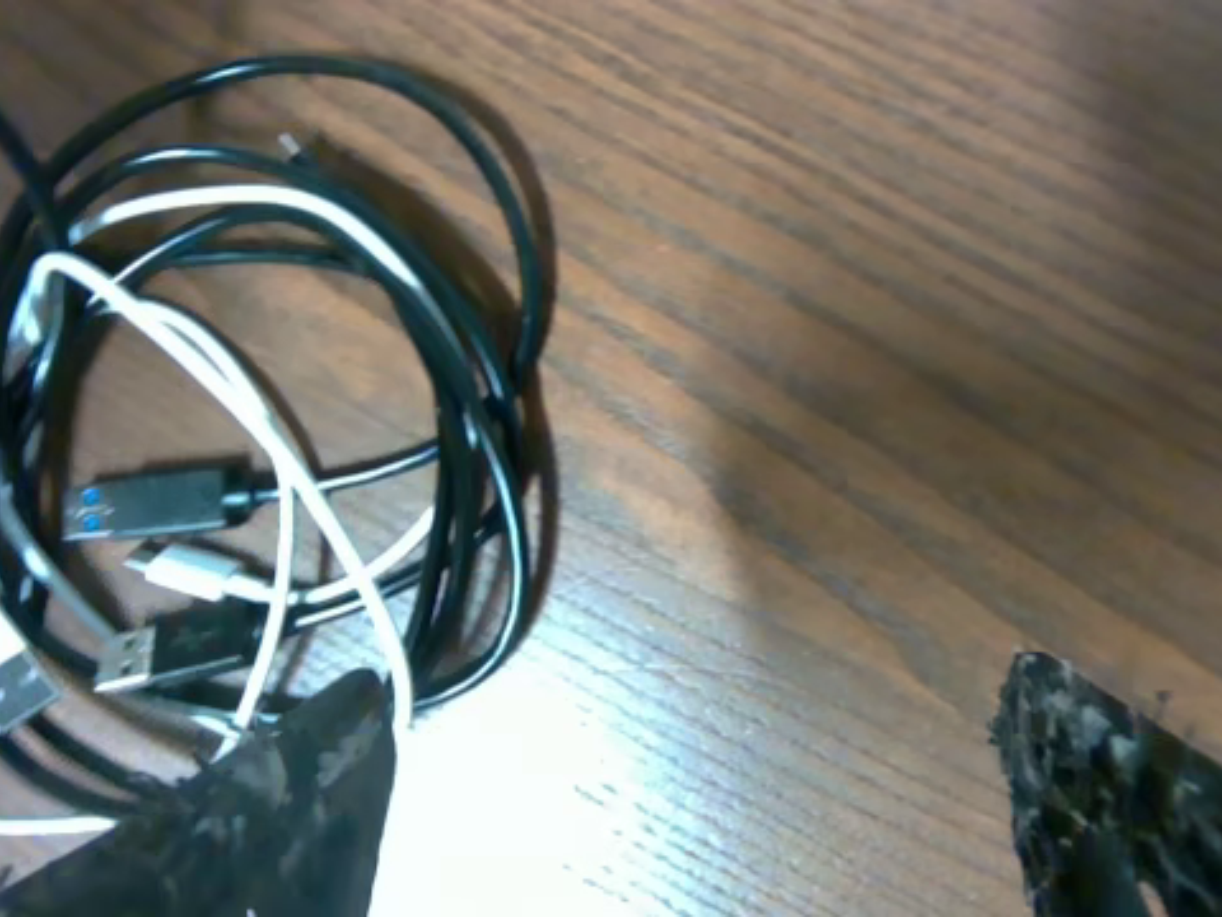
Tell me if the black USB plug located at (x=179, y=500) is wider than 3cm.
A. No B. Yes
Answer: A. No
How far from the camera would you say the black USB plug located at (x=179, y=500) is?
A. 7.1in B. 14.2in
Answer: A. 7.1in
